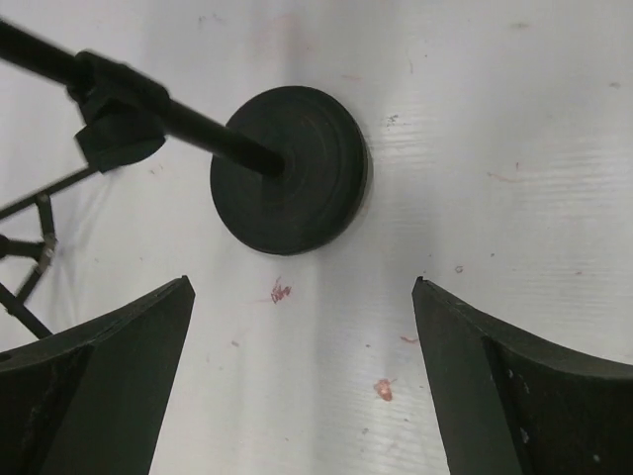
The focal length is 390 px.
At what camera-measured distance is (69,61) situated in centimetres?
13.1

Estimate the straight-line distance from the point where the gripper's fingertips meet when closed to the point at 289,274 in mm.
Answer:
120

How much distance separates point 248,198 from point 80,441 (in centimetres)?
20.1

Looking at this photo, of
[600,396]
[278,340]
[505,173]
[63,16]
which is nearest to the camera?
[600,396]

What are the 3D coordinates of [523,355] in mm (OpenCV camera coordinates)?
(41, 23, 77)

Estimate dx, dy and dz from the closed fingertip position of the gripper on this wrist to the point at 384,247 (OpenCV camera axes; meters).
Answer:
(0.048, -0.015, 0.100)

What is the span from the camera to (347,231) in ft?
0.849

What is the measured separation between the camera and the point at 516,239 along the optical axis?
22.4 centimetres

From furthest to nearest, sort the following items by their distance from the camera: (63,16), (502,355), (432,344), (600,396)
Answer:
(63,16), (432,344), (502,355), (600,396)

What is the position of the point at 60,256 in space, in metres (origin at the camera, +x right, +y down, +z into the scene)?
(-0.231, 0.013, 0.343)

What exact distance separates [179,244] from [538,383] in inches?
10.97

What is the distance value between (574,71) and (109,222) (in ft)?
1.169

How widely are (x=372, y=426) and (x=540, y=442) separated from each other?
0.187m

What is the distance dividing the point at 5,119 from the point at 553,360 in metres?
0.512

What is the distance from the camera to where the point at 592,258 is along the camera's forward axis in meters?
0.210

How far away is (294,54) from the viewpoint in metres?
0.291

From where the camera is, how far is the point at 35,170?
37.0cm

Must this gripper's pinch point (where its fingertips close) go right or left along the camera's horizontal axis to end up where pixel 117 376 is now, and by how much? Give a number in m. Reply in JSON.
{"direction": "left", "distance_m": 0.044}

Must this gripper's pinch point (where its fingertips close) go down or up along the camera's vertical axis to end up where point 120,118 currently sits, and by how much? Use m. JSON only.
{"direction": "up", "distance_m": 0.061}

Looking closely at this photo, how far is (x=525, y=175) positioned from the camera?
22.7cm

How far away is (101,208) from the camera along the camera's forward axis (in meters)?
0.335

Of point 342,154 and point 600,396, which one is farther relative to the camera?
point 342,154

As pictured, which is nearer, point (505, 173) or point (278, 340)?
point (505, 173)

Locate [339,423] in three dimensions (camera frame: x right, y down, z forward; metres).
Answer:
(0.013, 0.114, 0.244)

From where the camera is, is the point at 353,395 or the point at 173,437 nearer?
the point at 353,395

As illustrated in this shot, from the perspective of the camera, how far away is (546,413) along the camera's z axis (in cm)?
6.5

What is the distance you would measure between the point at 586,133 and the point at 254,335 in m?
0.242
